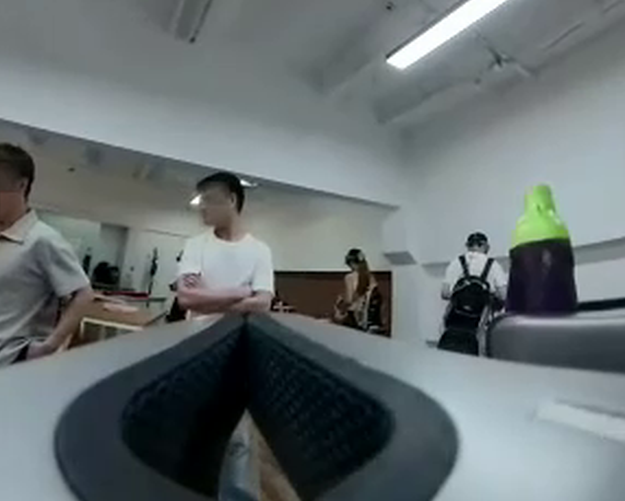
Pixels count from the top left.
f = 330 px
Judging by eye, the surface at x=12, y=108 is 1.79m from the camera.
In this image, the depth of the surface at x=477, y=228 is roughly 3.45m.
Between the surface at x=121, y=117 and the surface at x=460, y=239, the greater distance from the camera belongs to the surface at x=460, y=239.
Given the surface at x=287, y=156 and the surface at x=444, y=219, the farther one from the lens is the surface at x=444, y=219.
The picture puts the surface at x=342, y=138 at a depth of 3.65m.
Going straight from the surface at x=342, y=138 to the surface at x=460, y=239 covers 1.72m.
